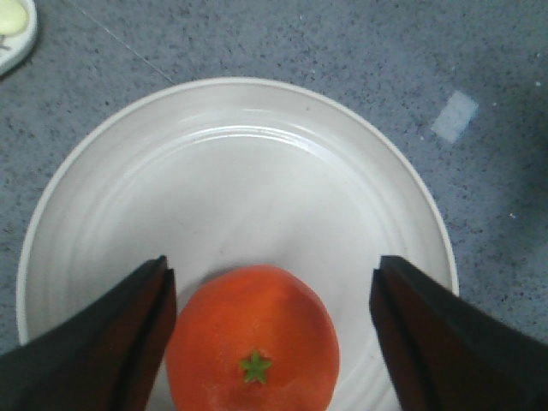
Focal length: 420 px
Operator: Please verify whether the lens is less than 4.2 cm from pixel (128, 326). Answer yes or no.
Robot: no
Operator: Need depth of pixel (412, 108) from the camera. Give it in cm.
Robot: 27.5 cm
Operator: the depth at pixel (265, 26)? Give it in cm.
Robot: 27.5 cm
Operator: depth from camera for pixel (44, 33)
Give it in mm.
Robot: 241 mm
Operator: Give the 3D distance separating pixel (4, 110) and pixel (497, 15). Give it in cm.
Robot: 33.8 cm
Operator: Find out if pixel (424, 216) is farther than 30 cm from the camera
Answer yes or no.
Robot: no
